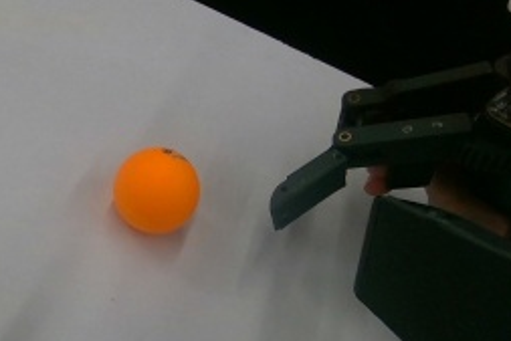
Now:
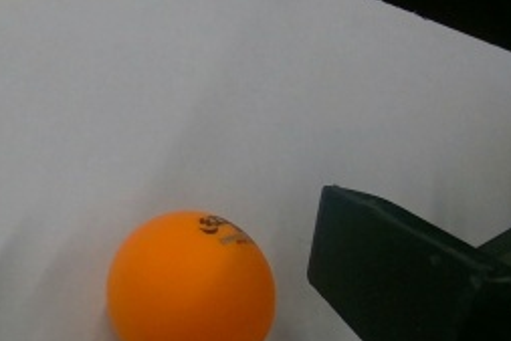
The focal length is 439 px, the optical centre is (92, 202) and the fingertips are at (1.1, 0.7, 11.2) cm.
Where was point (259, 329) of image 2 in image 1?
[193, 201]
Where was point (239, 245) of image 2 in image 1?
[180, 161]
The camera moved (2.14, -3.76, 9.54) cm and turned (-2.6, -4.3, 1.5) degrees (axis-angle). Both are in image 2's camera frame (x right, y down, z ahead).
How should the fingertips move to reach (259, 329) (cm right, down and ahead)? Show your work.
Same point in image 1: (193, 201)
Lens distortion: small
With the camera's turn undone = (193, 201) rotated by (2.6, 4.3, -1.5) degrees = (228, 178)
Shift in y = 178 - 329 = -151 px
Pixels from centre = 178 - 202 = -24 px
Depth = (focal length * move down - pixels from centre * move ahead) / shift = (439 * (-3.76) - (-24) * 9.54) / (-151) = (-1650.64 - (-228.96)) / (-151) = -1421.68 / (-151) = 9.4 cm
Right of the camera = (x - centre x) * depth / focal length = (259 - 92) * 9.4 / 439 = 3.6 cm
Down from the camera = (y - centre y) * depth / focal length = (329 - 202) * 9.4 / 439 = 2.7 cm
From the fingertips = (right, down, depth) - fingertips = (3.6, 2.7, 9.4) - (1.1, 0.7, 11.2) = (2.5, 2.0, -1.8) cm
If I closed now, would that point be between the fingertips? maybe
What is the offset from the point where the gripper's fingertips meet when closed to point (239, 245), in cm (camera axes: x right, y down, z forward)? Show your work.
Same point in image 1: (180, 161)
Lens distortion: small
With the camera's turn undone = (180, 161) rotated by (2.6, 4.3, -1.5) degrees = (214, 137)
Shift in y = 137 - 245 = -108 px
Pixels from centre = 137 - 202 = -65 px
Depth = (focal length * move down - pixels from centre * move ahead) / shift = (439 * (-3.76) - (-65) * 9.54) / (-108) = (-1650.64 - (-620.1)) / (-108) = -1030.54 / (-108) = 9.5 cm
Right of the camera = (x - centre x) * depth / focal length = (239 - 92) * 9.5 / 439 = 3.2 cm
Down from the camera = (y - centre y) * depth / focal length = (245 - 202) * 9.5 / 439 = 0.9 cm
From the fingertips = (right, down, depth) - fingertips = (3.2, 0.9, 9.5) - (1.1, 0.7, 11.2) = (2.1, 0.2, -1.7) cm
If I closed now, would that point be between the fingertips? maybe
